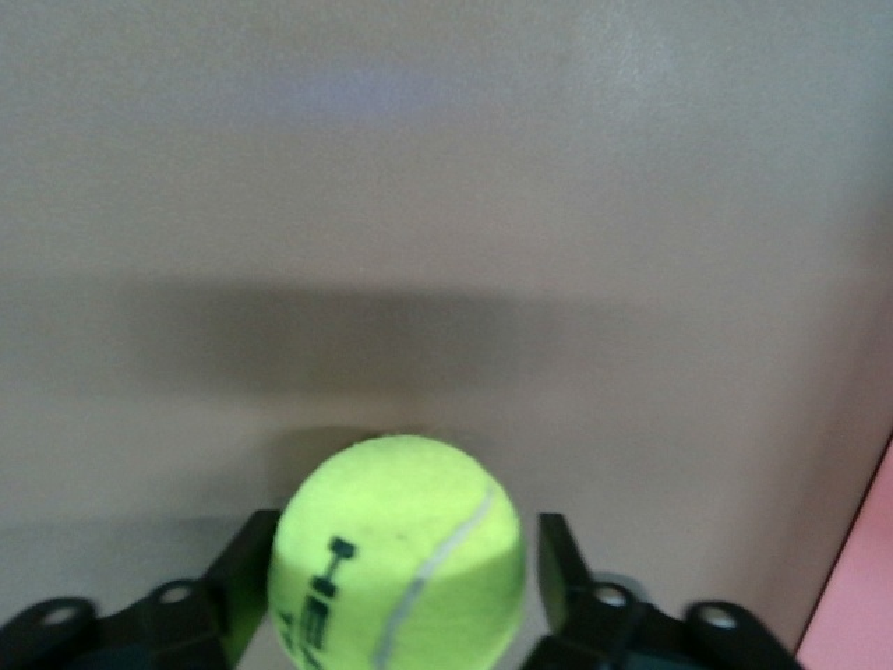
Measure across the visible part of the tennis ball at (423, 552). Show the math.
True span ~ 6.3 cm
Opposite edges: (272, 552), (525, 552)
Apparent span = 525 - 272 = 253 px
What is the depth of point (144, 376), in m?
0.135
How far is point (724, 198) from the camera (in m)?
0.182
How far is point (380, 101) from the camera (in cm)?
13.4
